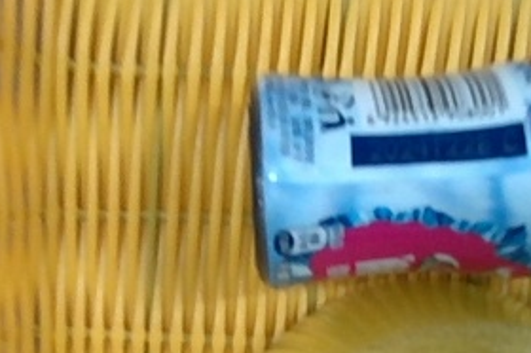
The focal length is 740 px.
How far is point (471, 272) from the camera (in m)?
0.17
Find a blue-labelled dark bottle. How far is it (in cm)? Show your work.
Location: (450, 171)
Endpoints: (443, 76), (452, 267)
Apparent size = sqrt((452 - 443)^2 + (267 - 76)^2) = 191 px
True size: about 4.1 cm
Distance = focal length * true size / apparent size = 740 * 4.1 / 191 = 15.9 cm
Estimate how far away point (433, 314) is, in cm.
16.2
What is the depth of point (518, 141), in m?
0.15
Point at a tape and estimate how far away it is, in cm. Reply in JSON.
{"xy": [469, 348], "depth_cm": 15.2}
